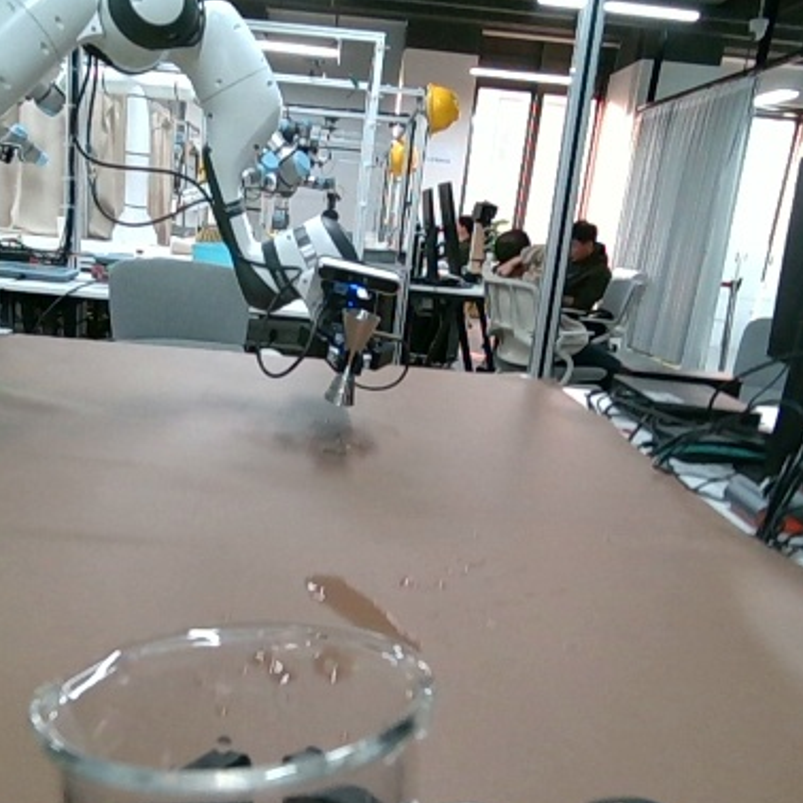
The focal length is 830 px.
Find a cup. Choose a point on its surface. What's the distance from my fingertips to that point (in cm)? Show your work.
Where the fingertips would meet: pixel (273, 759), depth ≈ 16.4 cm
Cup: pixel (302, 801), depth ≈ 9.7 cm
Forward = object depth - fingertip depth = 9.7 - 16.4 = -6.7 cm
Right of the fingertips ≈ 0.8 cm
Down from the fingertips ≈ -1.9 cm
Distance = √(forward² + right² + down²) = √((-6.7)² + 0.8² + (-1.9)²) = 7.0 cm
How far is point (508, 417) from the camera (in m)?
1.36
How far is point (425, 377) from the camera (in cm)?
165.0
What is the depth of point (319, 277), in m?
1.09
